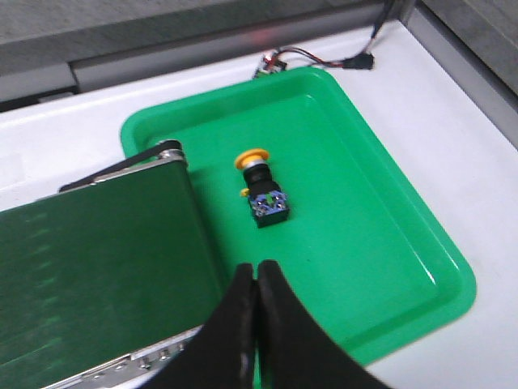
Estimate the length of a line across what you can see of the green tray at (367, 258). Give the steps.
True size: about 32.1 cm
Opposite edges: (211, 91), (399, 346)
Size in pixels = sqrt((399 - 211)^2 + (346 - 91)^2) = 317 px
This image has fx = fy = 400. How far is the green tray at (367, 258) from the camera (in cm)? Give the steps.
Depth = focal length * true size / size in pixels = 400 * 32.1 / 317 = 40.5 cm
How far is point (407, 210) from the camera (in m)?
0.397
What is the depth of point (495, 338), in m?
0.354
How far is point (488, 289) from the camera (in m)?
0.378
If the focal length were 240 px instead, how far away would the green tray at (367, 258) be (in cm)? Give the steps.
Depth = focal length * true size / size in pixels = 240 * 32.1 / 317 = 24.3 cm
